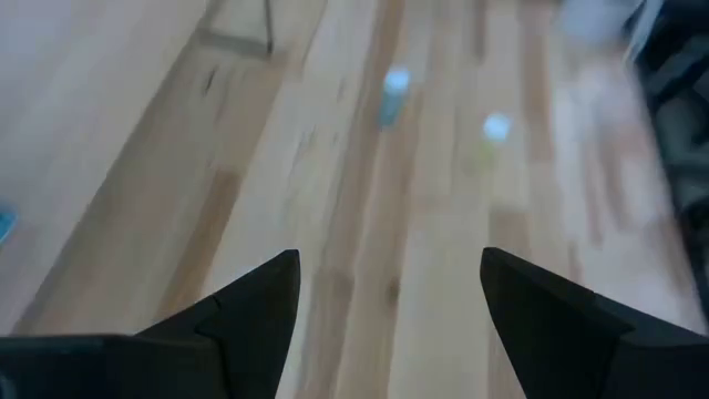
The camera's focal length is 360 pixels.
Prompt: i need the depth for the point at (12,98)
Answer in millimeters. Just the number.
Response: 211

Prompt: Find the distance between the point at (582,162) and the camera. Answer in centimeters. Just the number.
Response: 45.1

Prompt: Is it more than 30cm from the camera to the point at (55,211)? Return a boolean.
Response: False

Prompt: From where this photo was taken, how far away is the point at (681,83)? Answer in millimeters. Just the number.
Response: 704

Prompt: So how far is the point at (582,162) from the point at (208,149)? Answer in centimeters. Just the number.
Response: 45.0

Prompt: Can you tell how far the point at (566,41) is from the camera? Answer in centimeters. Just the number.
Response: 56.4

